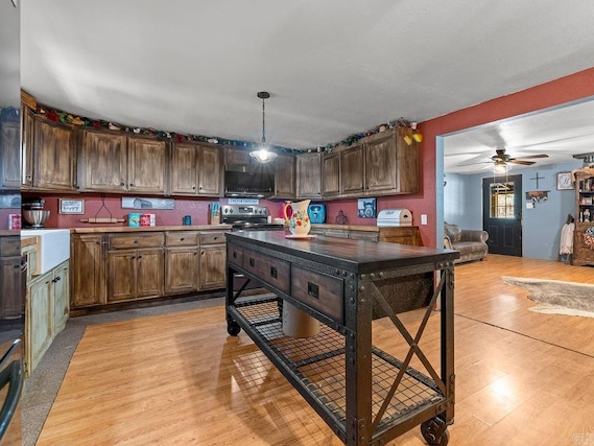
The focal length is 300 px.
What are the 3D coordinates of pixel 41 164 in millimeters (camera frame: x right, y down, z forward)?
(-2671, -611, 3195)

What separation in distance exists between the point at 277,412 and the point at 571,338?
2685mm

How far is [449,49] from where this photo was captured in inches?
80.8

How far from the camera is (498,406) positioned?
1.70 m

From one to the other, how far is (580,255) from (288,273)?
7514 millimetres

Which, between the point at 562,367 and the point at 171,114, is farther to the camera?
the point at 171,114

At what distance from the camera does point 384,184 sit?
3.79 meters

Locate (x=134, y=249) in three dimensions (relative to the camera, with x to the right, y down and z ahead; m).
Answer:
(-1.92, 0.31, 3.59)

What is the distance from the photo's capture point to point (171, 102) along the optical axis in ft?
10.0

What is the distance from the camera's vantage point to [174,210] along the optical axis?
4422 mm

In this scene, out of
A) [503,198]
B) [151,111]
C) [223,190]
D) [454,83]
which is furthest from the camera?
[503,198]

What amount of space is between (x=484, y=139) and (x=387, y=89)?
281cm

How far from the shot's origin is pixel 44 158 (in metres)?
3.22

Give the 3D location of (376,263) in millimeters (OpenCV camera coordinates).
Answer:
(312, 160, 1166)

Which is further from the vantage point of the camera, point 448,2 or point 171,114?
point 171,114

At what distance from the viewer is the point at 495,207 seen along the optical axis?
8.09m

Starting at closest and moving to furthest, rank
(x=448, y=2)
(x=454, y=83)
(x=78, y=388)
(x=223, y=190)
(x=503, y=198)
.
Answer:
(x=448, y=2), (x=78, y=388), (x=454, y=83), (x=223, y=190), (x=503, y=198)

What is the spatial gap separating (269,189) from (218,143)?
1.03m

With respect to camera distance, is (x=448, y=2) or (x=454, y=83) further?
(x=454, y=83)

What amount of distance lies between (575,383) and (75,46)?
13.1ft

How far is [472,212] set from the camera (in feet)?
28.1

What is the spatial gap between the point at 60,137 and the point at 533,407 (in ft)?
15.5

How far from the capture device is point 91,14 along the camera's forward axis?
68.5 inches
